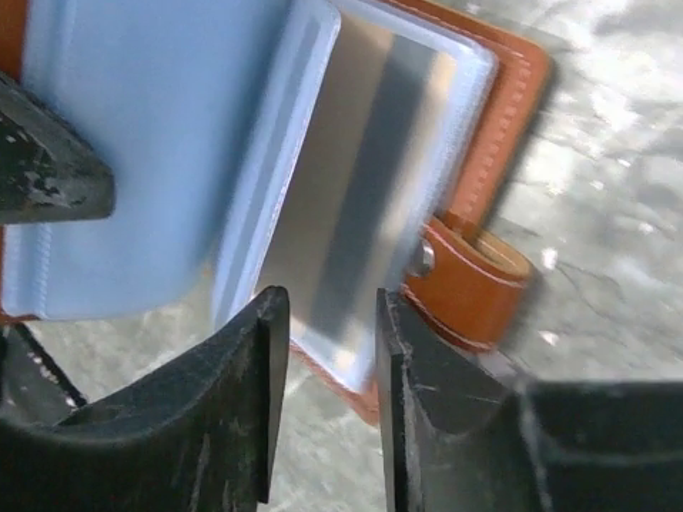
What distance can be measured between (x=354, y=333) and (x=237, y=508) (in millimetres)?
69

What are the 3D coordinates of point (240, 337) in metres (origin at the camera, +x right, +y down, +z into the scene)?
(-0.018, 0.014, 0.112)

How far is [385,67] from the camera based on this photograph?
140 mm

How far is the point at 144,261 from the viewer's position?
158 millimetres

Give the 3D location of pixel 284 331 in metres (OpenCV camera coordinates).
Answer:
(-0.015, 0.019, 0.160)

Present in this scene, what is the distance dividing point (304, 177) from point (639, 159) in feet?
0.267

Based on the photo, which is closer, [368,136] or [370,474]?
[368,136]

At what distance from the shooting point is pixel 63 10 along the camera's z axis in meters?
0.121

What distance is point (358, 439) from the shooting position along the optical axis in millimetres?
177

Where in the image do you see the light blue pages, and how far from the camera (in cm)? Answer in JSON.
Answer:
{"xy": [139, 103], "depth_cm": 13.6}

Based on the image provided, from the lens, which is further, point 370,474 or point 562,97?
point 370,474

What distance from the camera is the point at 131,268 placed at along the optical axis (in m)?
0.158

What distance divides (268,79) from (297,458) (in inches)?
4.55

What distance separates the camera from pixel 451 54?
0.426 ft

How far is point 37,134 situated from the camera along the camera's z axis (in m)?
0.127

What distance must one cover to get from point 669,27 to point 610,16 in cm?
1.1

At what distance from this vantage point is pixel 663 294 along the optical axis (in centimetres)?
12.0

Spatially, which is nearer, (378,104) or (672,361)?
(672,361)
